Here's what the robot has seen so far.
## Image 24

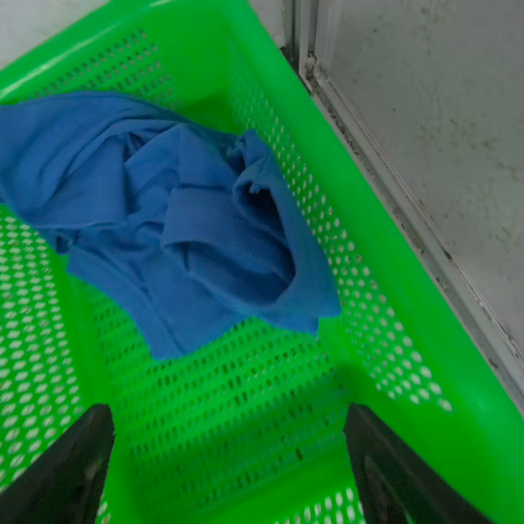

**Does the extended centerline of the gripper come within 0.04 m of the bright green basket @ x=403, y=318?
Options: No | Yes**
No

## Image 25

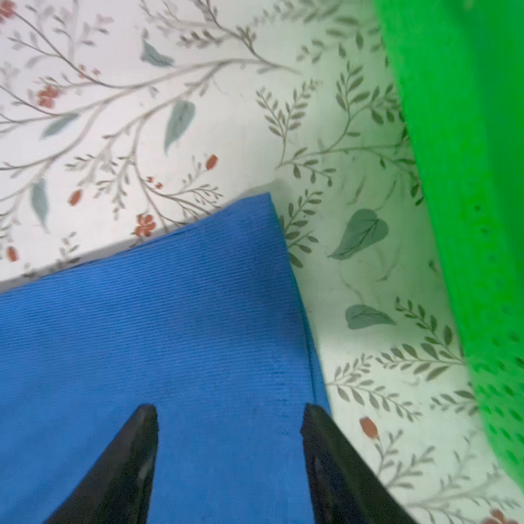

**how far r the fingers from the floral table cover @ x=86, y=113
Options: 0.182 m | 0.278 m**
0.182 m

